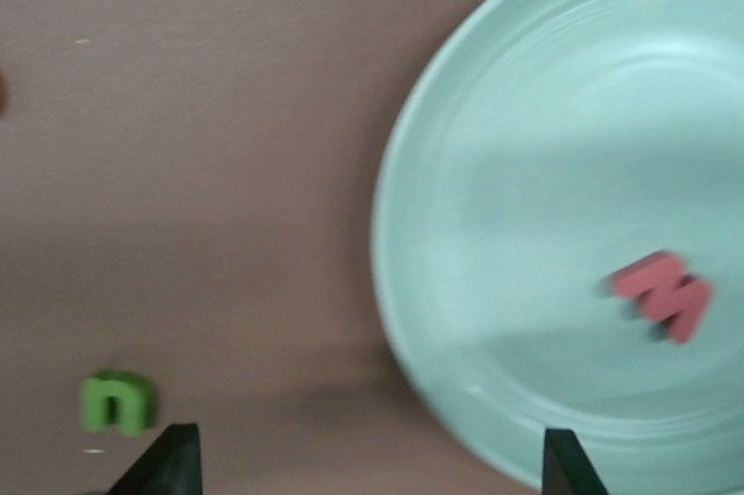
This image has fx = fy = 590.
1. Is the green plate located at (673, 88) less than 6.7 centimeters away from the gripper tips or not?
No
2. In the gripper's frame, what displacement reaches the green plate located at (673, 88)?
Right: 9.9 centimeters, up: 10.3 centimeters and forward: 4.4 centimeters
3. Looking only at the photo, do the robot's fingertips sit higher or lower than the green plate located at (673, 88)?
Lower
